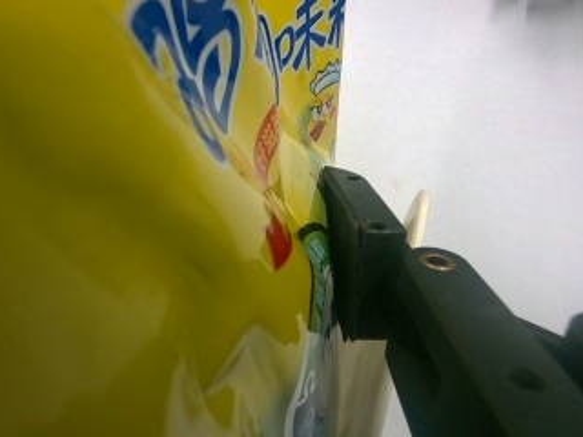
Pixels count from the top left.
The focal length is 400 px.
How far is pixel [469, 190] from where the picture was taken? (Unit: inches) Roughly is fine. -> 9 inches.
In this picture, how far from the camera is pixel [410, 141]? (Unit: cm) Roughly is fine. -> 26 centimeters.
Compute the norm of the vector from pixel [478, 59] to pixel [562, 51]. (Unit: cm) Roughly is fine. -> 6 centimeters.
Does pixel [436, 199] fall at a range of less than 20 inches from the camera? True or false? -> True.
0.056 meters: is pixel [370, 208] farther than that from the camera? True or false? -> True.
